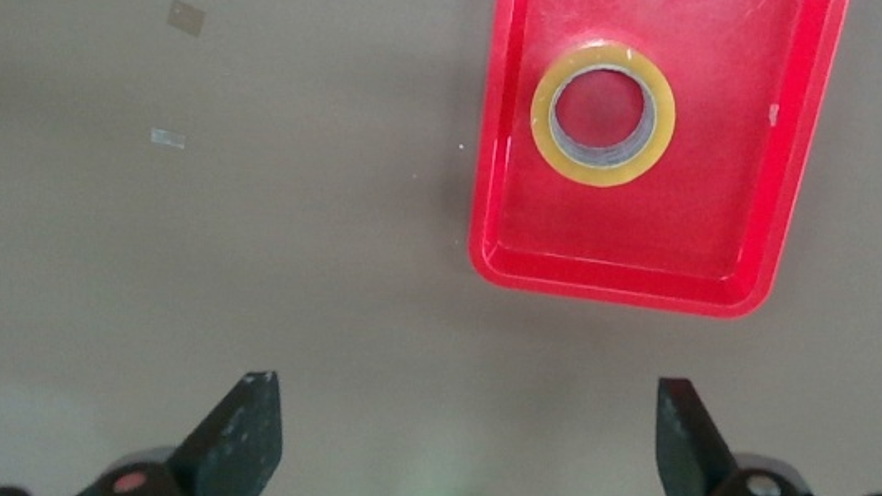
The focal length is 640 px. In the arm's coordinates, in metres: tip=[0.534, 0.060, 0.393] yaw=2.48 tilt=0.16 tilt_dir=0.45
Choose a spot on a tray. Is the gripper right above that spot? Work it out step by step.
Tray: at (529, 264)
Going straight down, the gripper lands at: (529, 121)
Gap right in the picture ≈ -0.002 m
Gap up in the picture ≈ -0.137 m
Picture right, in the arm's axes = (cos(yaw), sin(yaw)) = (cos(2.48), sin(2.48)) = (-0.789, 0.614)
Picture up, in the arm's axes = (-sin(yaw), cos(yaw)) = (-0.614, -0.789)
Move = gap right * picture right + gap up * picture up = -0.002 * (-0.789, 0.614) + (-0.137) * (-0.614, -0.789) = (0.086, 0.107) m
Goal = tip + move = (0.534, 0.060) + (0.086, 0.107) = (0.620, 0.167) m
Distance to move = sqrt(0.086^2 + 0.107^2) = 0.137 m
Lined up (within 0.02 m)? 0.137 >= 0.02, so no
